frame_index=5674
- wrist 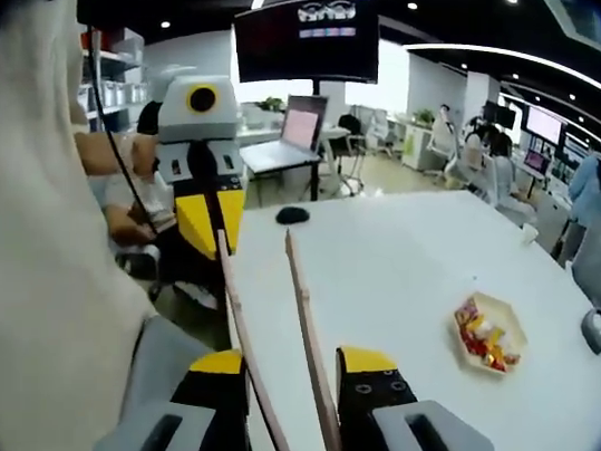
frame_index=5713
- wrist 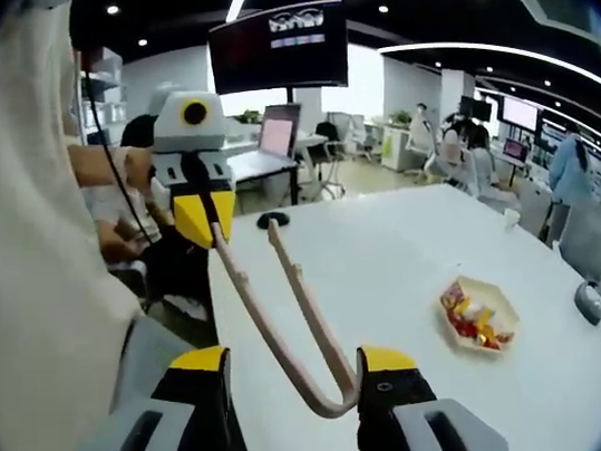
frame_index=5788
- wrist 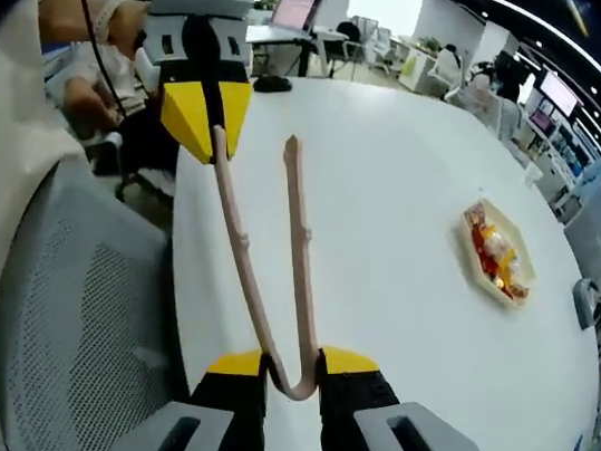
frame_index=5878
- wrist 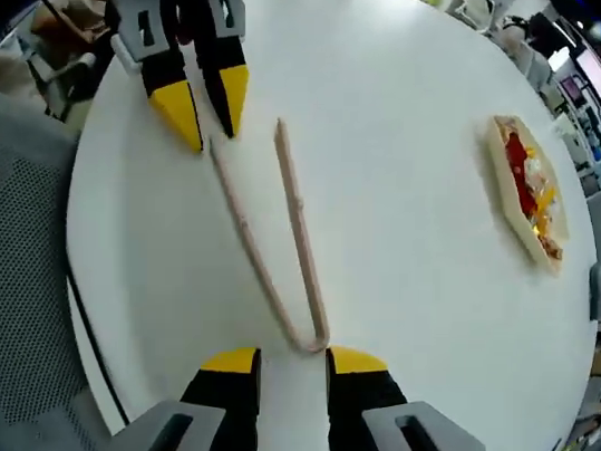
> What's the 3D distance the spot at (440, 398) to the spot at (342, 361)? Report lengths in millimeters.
About 121mm.
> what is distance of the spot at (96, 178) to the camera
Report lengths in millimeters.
Maybe 127mm.
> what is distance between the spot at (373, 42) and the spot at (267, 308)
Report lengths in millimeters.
Just about 309mm.
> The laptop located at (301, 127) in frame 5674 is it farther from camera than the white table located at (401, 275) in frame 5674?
yes
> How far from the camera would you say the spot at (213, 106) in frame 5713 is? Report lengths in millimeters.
It's about 204mm away.
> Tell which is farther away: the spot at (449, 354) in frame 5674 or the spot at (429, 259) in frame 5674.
The spot at (429, 259) in frame 5674, I'd say.
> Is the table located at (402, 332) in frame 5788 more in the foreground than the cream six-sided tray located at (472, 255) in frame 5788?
yes
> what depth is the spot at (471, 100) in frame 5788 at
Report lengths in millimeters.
Its depth is about 1653mm.
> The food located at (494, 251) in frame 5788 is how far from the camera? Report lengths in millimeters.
The depth is 271mm.
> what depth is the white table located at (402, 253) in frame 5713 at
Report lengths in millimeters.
Somewhere near 577mm.
